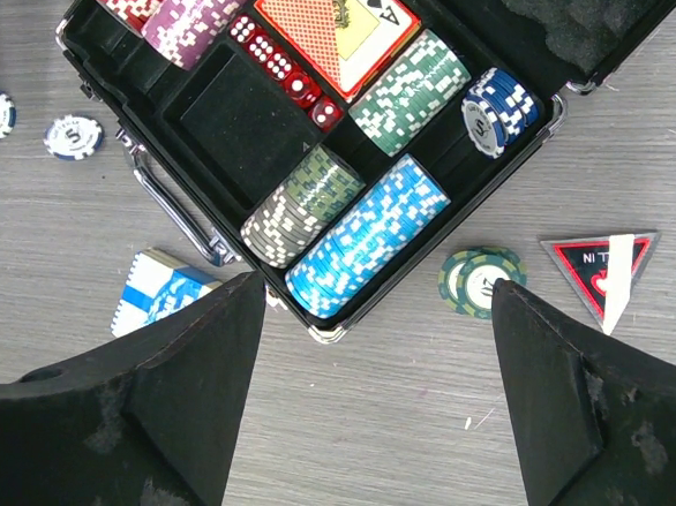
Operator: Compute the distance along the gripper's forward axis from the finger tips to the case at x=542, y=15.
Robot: 6.7 inches.
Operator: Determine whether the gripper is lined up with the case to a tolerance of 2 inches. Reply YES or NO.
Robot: NO.
